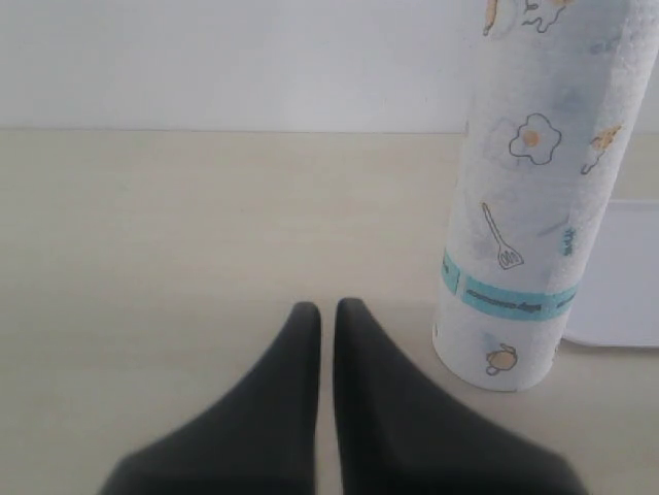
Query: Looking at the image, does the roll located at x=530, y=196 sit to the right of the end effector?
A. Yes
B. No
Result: A
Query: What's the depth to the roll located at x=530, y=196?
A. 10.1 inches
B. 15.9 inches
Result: A
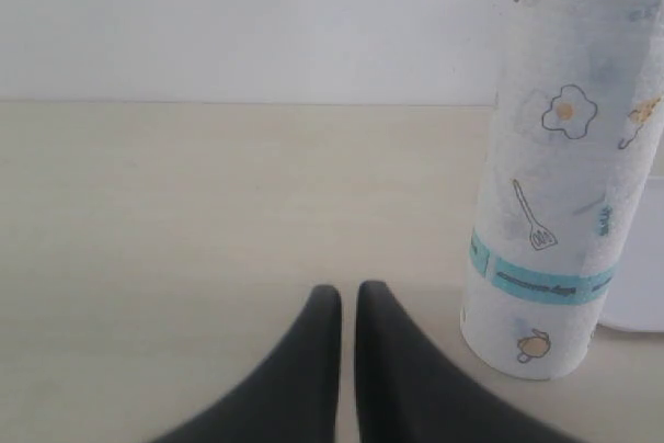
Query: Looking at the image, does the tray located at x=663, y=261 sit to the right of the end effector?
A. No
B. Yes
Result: B
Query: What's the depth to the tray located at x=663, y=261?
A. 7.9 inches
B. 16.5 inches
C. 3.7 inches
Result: B
